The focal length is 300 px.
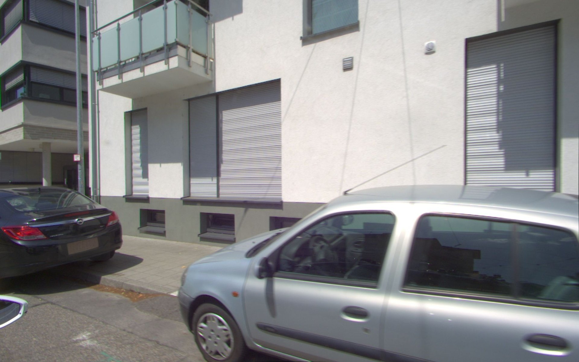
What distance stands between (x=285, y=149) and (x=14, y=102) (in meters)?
16.0

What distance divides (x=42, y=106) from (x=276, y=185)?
12669mm

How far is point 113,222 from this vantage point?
5.18 m

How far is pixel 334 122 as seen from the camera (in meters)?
5.34

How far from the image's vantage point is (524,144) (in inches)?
165

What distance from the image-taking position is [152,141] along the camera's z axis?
26.2 ft

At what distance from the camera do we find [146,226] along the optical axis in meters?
8.32

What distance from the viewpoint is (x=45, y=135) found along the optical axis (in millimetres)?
12802

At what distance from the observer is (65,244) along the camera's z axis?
4351mm

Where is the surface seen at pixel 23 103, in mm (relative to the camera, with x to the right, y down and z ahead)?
(-11139, -3347, 12405)

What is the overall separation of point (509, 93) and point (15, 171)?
73.1 feet

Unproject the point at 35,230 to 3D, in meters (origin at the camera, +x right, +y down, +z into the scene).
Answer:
(-3.64, 0.61, 4.24)

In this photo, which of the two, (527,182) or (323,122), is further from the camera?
(323,122)

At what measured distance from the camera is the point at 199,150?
7368 millimetres

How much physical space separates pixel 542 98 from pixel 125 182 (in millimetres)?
9500

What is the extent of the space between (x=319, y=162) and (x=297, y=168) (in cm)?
47

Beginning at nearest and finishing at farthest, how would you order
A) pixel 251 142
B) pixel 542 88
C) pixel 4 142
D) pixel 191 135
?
pixel 542 88 < pixel 251 142 < pixel 191 135 < pixel 4 142

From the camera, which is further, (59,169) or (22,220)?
(59,169)

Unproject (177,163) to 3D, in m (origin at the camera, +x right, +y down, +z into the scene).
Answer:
(-2.86, -0.55, 7.53)

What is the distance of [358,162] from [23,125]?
47.4 ft

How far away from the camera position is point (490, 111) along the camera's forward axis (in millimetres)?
4388

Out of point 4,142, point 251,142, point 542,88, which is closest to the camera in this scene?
point 542,88

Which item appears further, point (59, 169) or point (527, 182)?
point (59, 169)
